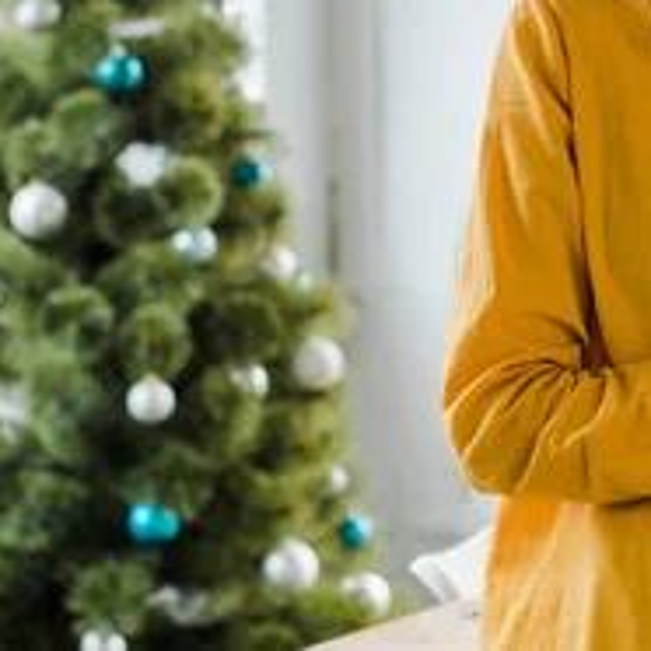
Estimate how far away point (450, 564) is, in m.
2.426
